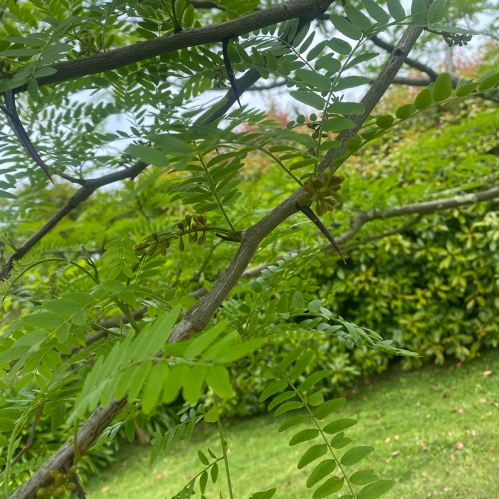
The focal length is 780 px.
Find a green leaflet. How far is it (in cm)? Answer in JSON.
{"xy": [345, 27], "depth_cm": 53.8}
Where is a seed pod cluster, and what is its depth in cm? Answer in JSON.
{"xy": [183, 230], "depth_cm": 55.1}
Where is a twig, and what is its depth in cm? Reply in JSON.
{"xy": [27, 442], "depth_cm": 74.0}
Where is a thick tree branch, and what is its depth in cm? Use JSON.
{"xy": [375, 92], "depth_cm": 52.2}
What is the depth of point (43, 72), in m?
0.512
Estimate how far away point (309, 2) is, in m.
0.568
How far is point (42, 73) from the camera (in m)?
0.511
